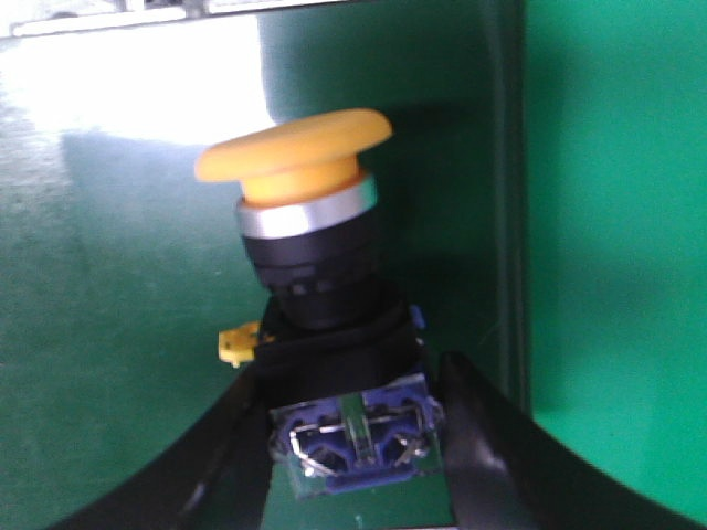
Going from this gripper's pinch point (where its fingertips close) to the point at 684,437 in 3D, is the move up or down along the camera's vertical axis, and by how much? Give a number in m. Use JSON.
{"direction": "down", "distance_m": 0.040}

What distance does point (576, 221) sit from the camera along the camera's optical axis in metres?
0.190

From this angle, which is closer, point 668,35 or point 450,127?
point 450,127

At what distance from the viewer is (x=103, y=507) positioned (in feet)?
0.218

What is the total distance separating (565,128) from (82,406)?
6.60 inches

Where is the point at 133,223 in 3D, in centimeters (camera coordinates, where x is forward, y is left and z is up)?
(13.4, 5.5, 0.7)

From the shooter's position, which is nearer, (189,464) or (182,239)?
(189,464)

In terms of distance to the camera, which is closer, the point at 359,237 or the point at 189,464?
the point at 189,464

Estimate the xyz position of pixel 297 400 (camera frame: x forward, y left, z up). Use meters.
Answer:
(0.101, 0.011, -0.027)

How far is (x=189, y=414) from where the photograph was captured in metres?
0.146

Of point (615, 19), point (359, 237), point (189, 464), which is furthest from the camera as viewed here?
point (615, 19)

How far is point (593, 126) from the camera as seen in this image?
18.2 centimetres

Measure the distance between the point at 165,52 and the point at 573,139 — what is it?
0.426 feet

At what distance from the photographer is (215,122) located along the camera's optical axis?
0.129 meters

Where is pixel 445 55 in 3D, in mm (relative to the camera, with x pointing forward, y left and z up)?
(129, -21, 47)

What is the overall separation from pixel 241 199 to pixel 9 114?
6.8 cm

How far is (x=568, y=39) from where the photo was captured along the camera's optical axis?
0.573 feet

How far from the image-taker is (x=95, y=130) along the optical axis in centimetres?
12.9

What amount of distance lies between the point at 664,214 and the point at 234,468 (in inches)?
6.75

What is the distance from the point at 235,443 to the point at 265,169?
4.3 cm

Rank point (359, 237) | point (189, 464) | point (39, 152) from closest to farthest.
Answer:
point (189, 464) < point (359, 237) < point (39, 152)

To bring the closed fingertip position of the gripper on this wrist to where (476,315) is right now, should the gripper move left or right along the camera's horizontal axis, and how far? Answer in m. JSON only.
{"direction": "right", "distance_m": 0.031}

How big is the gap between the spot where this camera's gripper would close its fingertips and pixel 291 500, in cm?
5.8

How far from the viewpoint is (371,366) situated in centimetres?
9.9

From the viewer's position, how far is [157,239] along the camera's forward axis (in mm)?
135

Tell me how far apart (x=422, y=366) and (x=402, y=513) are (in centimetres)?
7.4

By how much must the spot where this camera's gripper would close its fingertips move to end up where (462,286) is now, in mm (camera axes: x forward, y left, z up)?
(26, -27, 23)
